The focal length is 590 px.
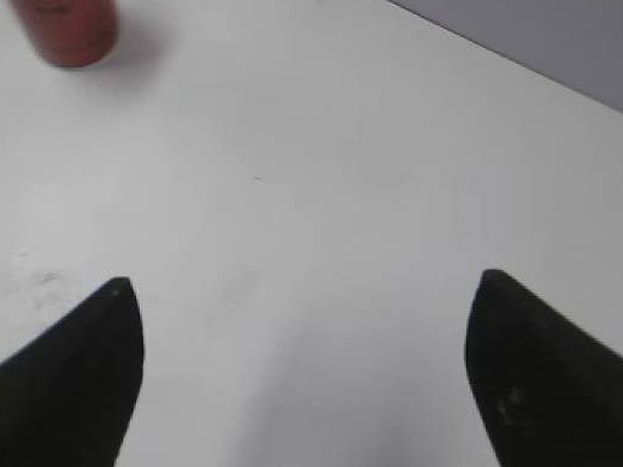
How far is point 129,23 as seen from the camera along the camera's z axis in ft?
1.216

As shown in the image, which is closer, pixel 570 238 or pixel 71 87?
pixel 71 87

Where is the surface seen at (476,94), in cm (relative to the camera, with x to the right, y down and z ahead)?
(11.6, -9.8, 41.1)

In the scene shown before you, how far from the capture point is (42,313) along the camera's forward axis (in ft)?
1.135

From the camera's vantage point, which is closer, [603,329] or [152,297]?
[152,297]

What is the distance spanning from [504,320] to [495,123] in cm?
33.5

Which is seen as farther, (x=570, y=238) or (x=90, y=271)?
(x=570, y=238)

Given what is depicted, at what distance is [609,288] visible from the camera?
0.413 meters

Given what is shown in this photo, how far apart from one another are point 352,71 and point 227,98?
8.7 cm

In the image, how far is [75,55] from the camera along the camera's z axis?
13.53 inches

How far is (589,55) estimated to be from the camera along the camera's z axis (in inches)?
15.20

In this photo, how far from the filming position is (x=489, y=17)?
15.40 inches

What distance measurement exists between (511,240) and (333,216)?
0.125 metres

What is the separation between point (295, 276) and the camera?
37.4 centimetres

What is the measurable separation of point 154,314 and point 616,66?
1.097ft

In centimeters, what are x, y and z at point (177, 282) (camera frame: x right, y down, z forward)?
(-8.1, 2.9, 36.1)

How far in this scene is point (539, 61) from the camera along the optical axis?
1.352 ft

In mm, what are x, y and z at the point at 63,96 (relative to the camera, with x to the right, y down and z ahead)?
(-151, -83, 359)

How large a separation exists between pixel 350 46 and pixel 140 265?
19.9 cm

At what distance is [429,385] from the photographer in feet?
1.253

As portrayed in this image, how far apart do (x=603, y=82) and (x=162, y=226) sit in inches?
12.27
